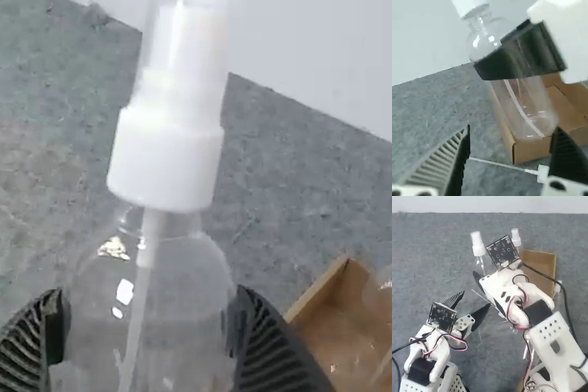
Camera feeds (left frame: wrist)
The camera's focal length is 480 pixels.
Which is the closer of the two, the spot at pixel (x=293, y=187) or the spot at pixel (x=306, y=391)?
Between the spot at pixel (x=293, y=187) and the spot at pixel (x=306, y=391), the one more in the foreground is the spot at pixel (x=306, y=391).
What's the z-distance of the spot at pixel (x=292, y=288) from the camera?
Relative to the camera, the spot at pixel (x=292, y=288) sits at a depth of 33.6 cm.
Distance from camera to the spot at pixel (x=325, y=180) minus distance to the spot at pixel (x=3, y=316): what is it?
The spot at pixel (x=325, y=180) sits deeper in the scene than the spot at pixel (x=3, y=316), by 10.9 cm.
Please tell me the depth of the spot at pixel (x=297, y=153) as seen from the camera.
The z-distance from the camera to the spot at pixel (x=297, y=153) is 42.5 cm.
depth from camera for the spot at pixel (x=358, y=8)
The distance from the camera to the spot at pixel (x=358, y=8) is 38.9 cm.
